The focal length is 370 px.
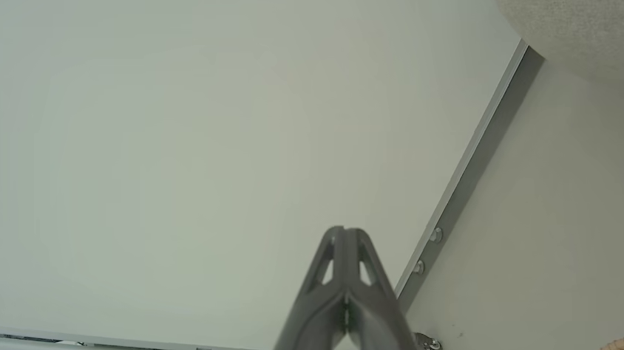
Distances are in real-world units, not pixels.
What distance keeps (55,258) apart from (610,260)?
36.86 inches

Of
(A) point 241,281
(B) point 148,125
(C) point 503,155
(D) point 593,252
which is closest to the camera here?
(D) point 593,252

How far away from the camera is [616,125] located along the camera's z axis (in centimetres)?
48.8

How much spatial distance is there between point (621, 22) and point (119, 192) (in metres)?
0.712

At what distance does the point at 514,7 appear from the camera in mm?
309

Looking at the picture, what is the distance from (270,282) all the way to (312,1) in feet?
1.835

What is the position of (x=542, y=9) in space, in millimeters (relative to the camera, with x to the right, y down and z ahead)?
(176, -126, 273)

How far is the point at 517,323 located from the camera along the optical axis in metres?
0.568

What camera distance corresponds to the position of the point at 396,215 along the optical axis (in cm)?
75.1

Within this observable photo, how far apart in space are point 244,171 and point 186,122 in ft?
0.421

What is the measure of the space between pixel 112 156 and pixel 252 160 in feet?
0.769

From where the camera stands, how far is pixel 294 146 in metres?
0.666

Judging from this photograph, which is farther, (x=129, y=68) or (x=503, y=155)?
(x=503, y=155)

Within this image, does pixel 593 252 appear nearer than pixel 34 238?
Yes

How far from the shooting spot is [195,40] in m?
0.580

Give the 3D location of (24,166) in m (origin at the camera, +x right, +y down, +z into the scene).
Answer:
(-0.482, -0.013, 0.623)

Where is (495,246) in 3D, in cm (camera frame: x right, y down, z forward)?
(35.3, 13.8, 66.2)

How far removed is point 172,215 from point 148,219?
0.045m

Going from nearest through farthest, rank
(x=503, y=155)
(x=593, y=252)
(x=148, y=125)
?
(x=593, y=252)
(x=148, y=125)
(x=503, y=155)

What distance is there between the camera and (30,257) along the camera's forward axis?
27.43 inches

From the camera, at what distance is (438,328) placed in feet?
2.518

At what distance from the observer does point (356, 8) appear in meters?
0.579

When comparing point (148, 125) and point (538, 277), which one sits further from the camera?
point (148, 125)
